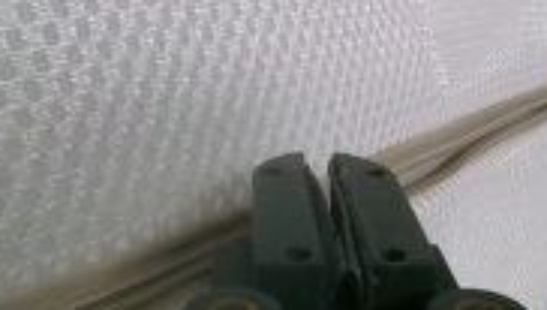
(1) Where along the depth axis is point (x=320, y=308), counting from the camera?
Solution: 3.1 in.
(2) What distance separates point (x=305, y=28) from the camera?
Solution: 6.5 in.
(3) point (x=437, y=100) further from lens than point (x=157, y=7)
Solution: Yes.
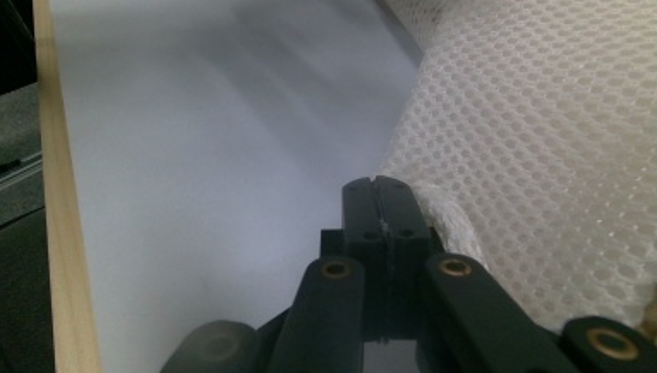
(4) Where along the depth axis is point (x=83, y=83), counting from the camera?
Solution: 8.9 in.
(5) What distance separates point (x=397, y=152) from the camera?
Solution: 6.0 in.
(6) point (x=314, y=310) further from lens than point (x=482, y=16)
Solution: No.
